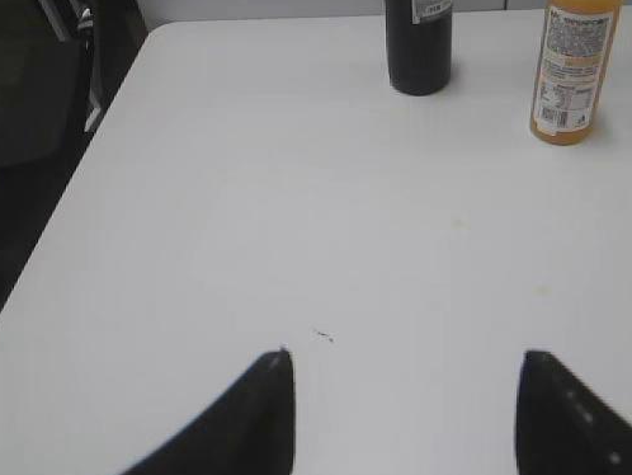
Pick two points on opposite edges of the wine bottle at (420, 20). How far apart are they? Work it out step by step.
Physical span ≈ 5.5 cm
Endpoints: (386, 20), (451, 20)
Span in the image = 451 − 386 = 65 px
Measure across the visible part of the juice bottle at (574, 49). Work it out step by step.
Physical span ≈ 4.9 cm
Endpoints: (541, 42), (607, 57)
Span in the image = √((607 − 541)² + (57 − 42)²) = 68 px
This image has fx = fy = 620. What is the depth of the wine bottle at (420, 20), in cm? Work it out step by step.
Depth = focal length × physical span / span in the image = 620 × 5.5 / 65 = 52.5 cm
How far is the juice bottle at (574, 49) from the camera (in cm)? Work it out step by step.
Depth = focal length × physical span / span in the image = 620 × 4.9 / 68 = 44.7 cm
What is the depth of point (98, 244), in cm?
45.6
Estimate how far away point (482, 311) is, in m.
0.409
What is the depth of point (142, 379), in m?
0.382
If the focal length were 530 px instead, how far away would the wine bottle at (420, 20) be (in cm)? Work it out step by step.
Depth = focal length × physical span / span in the image = 530 × 5.5 / 65 = 44.8 cm
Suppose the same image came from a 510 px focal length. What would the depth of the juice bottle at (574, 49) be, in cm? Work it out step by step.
Depth = focal length × physical span / span in the image = 510 × 4.9 / 68 = 36.8 cm
